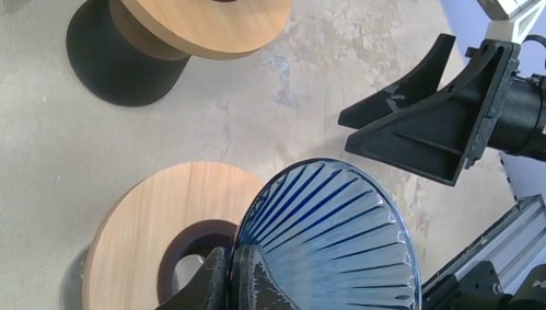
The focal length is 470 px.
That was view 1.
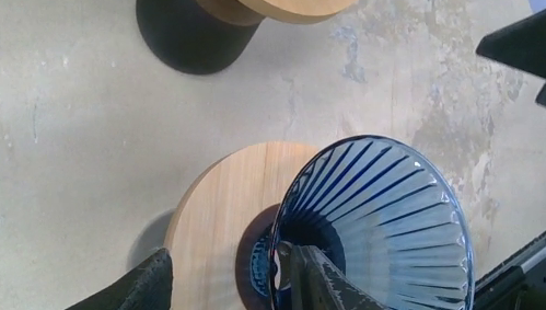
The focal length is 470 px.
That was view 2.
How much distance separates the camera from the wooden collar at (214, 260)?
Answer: Depth: 19.7 cm.
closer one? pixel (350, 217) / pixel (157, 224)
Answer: Pretty sure it's pixel (350, 217).
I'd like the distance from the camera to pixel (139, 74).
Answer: It's 34.5 cm away.
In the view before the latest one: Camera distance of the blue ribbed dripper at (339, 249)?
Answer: 17.9 cm.
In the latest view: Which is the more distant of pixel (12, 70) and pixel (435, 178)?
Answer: It's pixel (12, 70).
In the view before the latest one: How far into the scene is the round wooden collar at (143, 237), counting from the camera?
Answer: About 20.6 cm from the camera.
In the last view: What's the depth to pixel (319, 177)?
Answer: It's 17.5 cm away.
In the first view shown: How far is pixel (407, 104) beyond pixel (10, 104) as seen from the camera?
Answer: Close to 10.5 cm.
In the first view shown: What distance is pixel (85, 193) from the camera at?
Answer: About 33.4 cm.
